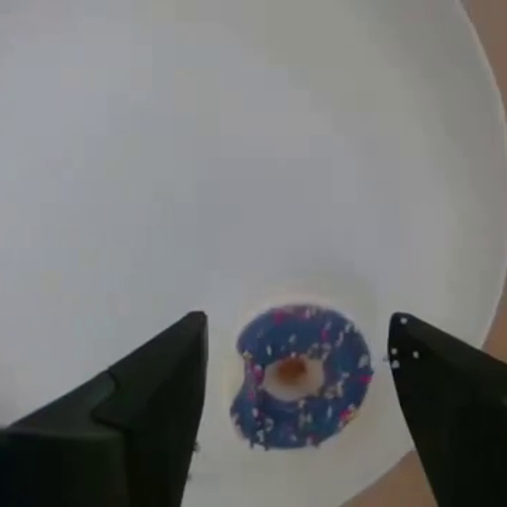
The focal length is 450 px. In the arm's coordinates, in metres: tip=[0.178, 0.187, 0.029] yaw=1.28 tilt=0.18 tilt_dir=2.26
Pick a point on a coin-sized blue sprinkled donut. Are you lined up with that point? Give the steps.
Coin-sized blue sprinkled donut: at (299, 373)
Going straight down, the gripper lands at: (289, 290)
Gap right in the picture ≈ 0.004 m
Gap up in the picture ≈ -0.026 m
Picture right, in the arm's axes = (cos(yaw), sin(yaw)) = (cos(1.28), sin(1.28)) = (0.287, 0.958)
Picture up, in the arm's axes = (-sin(yaw), cos(yaw)) = (-0.958, 0.287)
Move = gap right * picture right + gap up * picture up = 0.004 * (0.287, 0.958) + (-0.026) * (-0.958, 0.287) = (0.026, -0.004) m
Target = tip + move = (0.178, 0.187) + (0.026, -0.004) = (0.204, 0.183) m
Length of the move = sqrt(0.026^2 + (-0.004)^2) = 0.026 m
Lined up (within 0.02 m)? 0.026 >= 0.02, so no
